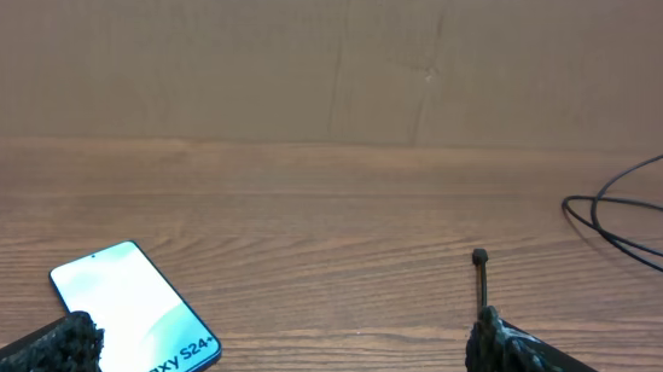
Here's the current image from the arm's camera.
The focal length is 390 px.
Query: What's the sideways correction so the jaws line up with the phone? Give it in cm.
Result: Left by 9.1 cm
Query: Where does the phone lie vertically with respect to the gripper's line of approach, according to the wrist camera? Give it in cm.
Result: Down by 14.4 cm
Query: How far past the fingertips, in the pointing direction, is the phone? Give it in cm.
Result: 13.2 cm
